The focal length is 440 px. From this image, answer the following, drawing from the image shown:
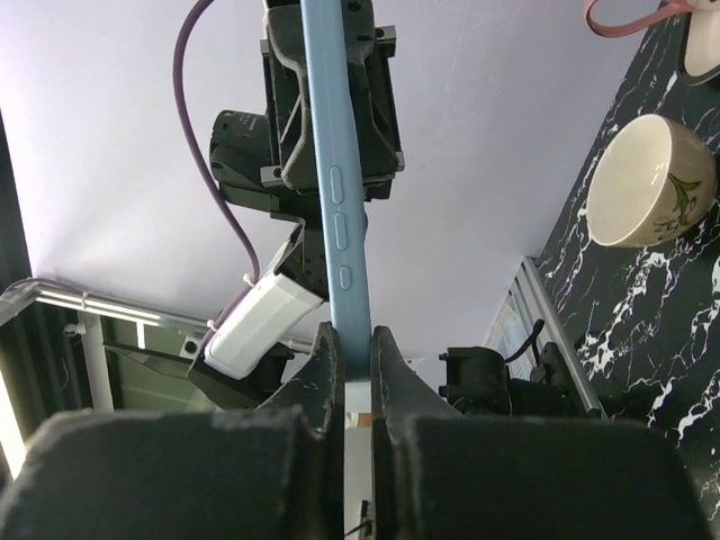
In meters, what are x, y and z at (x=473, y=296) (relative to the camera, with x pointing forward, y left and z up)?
(0.805, -0.198, -0.040)

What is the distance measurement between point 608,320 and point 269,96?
419 mm

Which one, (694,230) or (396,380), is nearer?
(396,380)

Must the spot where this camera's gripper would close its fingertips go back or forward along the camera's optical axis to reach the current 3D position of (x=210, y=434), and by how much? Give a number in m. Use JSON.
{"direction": "back", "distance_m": 0.116}

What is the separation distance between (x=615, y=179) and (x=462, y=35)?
11.89 inches

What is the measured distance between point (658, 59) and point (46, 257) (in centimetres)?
106.3

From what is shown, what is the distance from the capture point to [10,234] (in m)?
2.225

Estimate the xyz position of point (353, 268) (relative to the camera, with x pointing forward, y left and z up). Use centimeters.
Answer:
(13.9, 0.3, 0.2)

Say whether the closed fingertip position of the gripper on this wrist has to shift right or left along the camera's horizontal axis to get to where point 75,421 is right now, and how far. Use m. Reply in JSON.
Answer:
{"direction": "left", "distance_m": 0.020}

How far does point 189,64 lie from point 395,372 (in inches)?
27.45

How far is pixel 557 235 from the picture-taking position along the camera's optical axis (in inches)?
25.59

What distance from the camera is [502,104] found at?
0.627 m

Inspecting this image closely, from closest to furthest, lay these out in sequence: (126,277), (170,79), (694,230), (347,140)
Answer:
(347,140)
(694,230)
(170,79)
(126,277)

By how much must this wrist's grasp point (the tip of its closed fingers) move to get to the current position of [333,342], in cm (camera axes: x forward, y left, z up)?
(-2.5, 0.7, 0.0)

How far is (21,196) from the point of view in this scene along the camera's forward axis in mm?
807

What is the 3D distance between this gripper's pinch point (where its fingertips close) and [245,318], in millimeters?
315

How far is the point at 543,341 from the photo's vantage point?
2.020 ft

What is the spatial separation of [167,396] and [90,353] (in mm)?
632

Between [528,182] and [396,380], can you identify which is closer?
[396,380]

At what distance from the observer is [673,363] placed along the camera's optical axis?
0.370 m

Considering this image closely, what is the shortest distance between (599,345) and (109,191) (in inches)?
31.71

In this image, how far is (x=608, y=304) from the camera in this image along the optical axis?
48.4cm

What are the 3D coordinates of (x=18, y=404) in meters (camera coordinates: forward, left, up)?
(2.560, 2.034, -0.762)

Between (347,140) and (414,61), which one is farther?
(414,61)

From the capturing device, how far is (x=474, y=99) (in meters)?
0.629

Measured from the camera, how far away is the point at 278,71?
23.6cm

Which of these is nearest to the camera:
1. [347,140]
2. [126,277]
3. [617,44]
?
[347,140]
